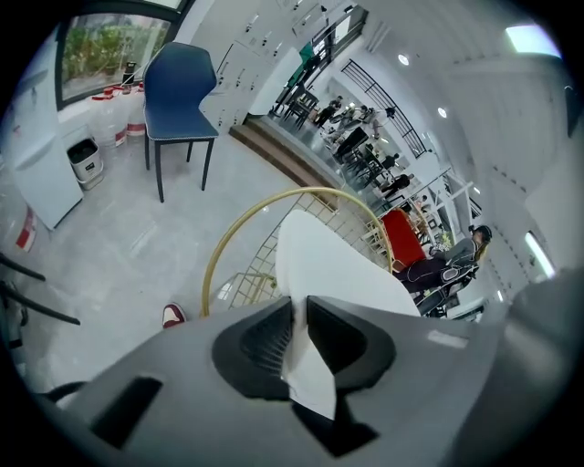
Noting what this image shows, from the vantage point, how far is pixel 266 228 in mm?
1081

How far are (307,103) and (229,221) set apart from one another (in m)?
3.451

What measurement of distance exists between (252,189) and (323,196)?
40.08 inches

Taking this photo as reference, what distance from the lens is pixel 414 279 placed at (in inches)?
45.67

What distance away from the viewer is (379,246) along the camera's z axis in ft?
7.638

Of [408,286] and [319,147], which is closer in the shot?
[408,286]

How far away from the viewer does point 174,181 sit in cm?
75.9

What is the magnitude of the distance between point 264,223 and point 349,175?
8.542ft

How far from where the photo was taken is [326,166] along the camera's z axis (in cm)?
214.8

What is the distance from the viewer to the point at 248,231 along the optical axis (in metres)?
0.962

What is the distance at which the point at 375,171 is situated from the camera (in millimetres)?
3470

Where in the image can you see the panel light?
(525,38)

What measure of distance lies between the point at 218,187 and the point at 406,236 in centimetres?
205.4

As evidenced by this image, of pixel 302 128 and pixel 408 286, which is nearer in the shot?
pixel 408 286

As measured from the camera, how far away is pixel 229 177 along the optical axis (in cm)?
110.3

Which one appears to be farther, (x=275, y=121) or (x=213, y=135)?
(x=275, y=121)

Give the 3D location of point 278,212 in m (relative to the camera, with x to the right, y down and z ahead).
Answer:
(-0.156, -0.168, 1.263)

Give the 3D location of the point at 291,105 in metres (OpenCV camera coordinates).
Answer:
(-0.089, -2.729, 2.374)
